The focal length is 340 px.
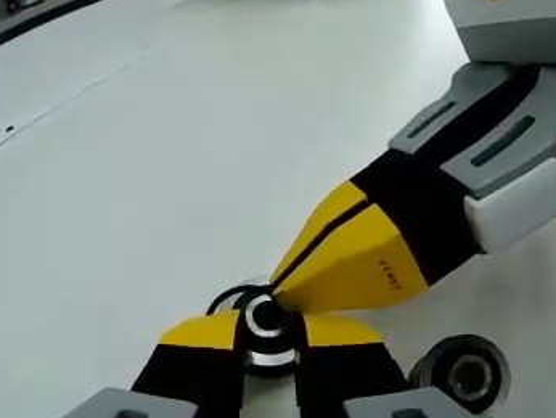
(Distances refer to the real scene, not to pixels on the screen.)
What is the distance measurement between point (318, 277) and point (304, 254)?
0.016m

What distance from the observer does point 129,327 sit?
5.76 inches

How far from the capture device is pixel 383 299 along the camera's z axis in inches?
3.83

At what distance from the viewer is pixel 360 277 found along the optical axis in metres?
0.095

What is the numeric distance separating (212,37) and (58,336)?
407 millimetres

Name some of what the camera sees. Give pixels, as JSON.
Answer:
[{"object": "small metal wheel", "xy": [246, 304]}]

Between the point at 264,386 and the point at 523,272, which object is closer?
the point at 264,386

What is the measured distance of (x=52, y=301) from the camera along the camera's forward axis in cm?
15.2

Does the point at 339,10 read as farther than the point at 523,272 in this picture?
Yes

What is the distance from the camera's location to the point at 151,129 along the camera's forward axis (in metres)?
0.260

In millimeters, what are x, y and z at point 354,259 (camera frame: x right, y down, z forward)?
(21, 14, 93)

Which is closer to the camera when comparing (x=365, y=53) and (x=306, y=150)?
(x=306, y=150)

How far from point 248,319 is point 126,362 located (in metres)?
0.064

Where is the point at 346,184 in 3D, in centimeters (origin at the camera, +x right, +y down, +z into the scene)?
(2.6, -0.9, 12.9)

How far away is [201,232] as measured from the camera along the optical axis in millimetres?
187

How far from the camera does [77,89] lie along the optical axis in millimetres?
327

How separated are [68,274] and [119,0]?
870mm

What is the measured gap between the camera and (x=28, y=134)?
0.876 feet
